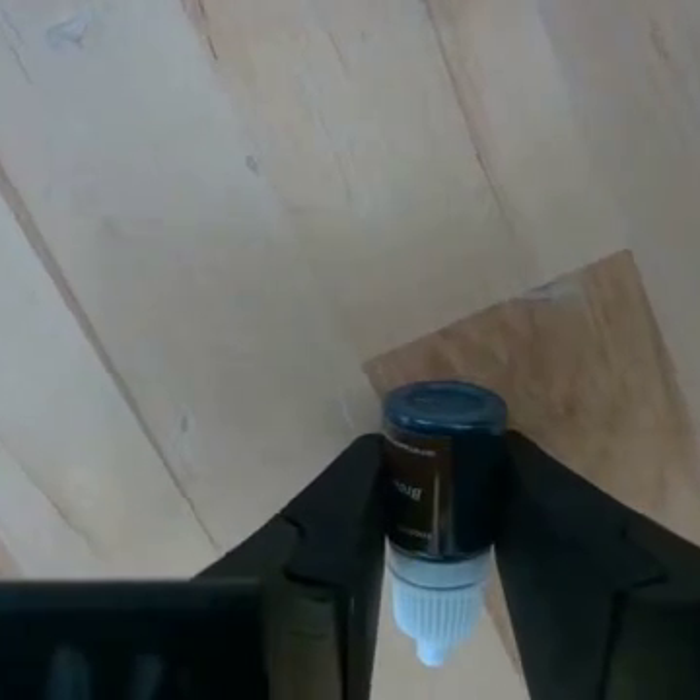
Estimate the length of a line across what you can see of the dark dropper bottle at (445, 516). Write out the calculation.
Actual size: about 4.5 cm
Edges: (445, 382), (445, 656)
Size in the image = 656 - 382 = 274 px
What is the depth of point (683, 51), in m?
0.081
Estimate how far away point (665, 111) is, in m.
0.084
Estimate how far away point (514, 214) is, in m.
0.091
